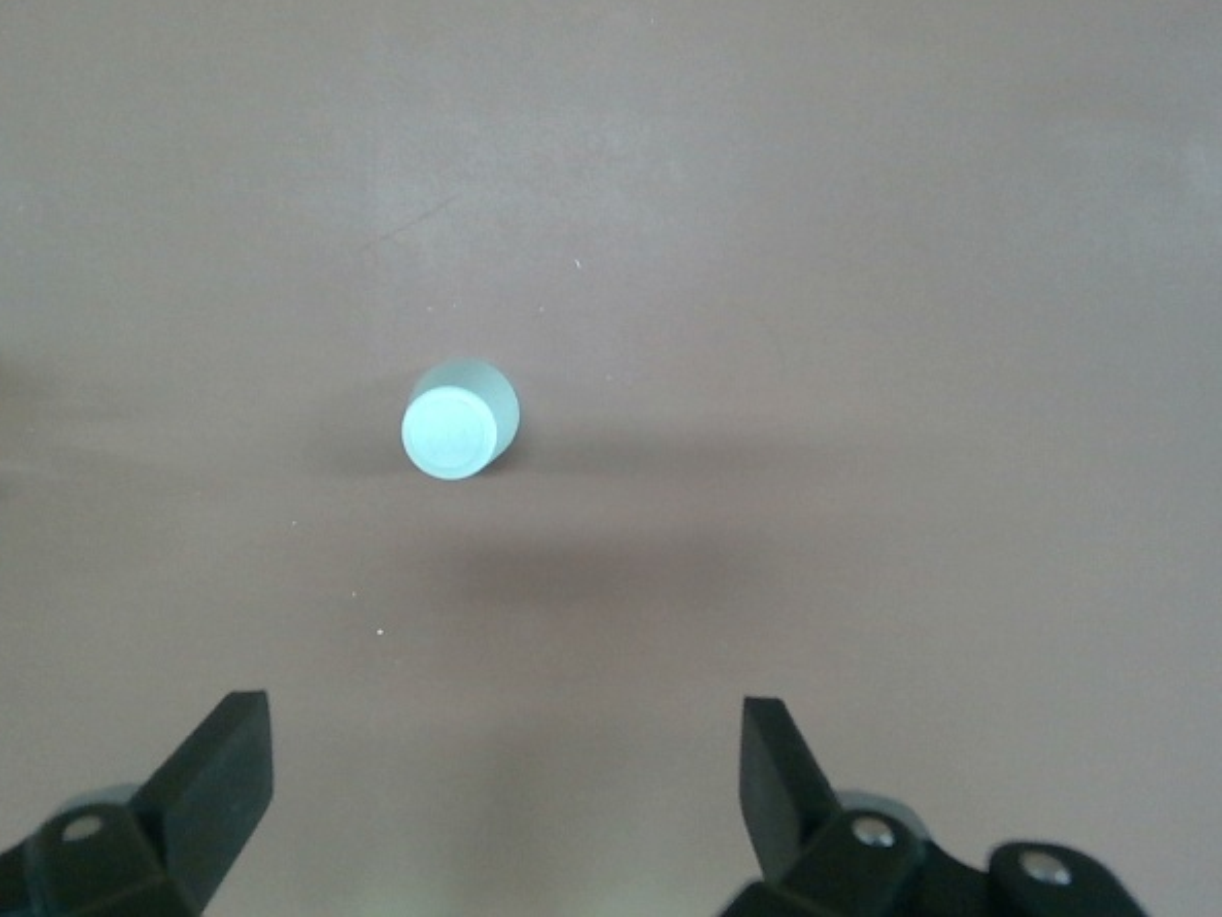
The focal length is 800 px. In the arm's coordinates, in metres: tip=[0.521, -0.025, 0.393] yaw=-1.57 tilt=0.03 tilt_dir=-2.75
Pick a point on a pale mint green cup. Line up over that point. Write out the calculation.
Pale mint green cup: pixel (458, 425)
Where the gripper would land: (541, 431)
Error right in the picture ~ -0.047 m
Error up in the picture ~ 0.018 m
Picture right, in the arm's axes = (cos(yaw), sin(yaw)) = (cos(-1.57), sin(-1.57)) = (0.001, -1.000)
Picture up, in the arm's axes = (-sin(yaw), cos(yaw)) = (1.000, 0.001)
Move = error right * picture right + error up * picture up = -0.047 * (0.001, -1.000) + 0.018 * (1.000, 0.001) = (0.018, 0.047) m
Target = tip + move = (0.521, -0.025) + (0.018, 0.047) = (0.539, 0.022) m
Distance to move = sqrt(0.018**2 + 0.047**2) = 0.050 m
Already lined up (within 0.02 m)? 0.050 >= 0.02, so no
